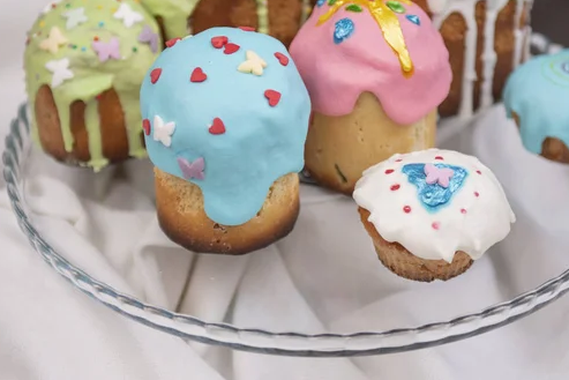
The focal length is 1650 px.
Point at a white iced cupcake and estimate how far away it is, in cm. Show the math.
Pixel: (432, 213)
Endpoints: (358, 208), (514, 216)
Size in pixels = √((514 − 358)² + (216 − 208)²) = 156 px
True size ≈ 7.5 cm
Distance from the camera = focal length × true size ÷ size in pixels = 1650 × 7.5 ÷ 156 = 79.3 cm
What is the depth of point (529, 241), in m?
0.851
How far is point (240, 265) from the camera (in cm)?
84.3
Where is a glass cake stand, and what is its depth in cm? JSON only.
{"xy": [350, 336], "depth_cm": 75.6}
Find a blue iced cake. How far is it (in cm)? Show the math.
Pixel: (226, 139)
Endpoints: (222, 28), (229, 252)
Size in pixels = √((229 − 222)² + (252 − 28)²) = 224 px
True size ≈ 10.9 cm
Distance from the camera = focal length × true size ÷ size in pixels = 1650 × 10.9 ÷ 224 = 80.3 cm
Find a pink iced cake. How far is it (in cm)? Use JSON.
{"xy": [368, 82], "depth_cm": 83.0}
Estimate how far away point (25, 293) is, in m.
0.837
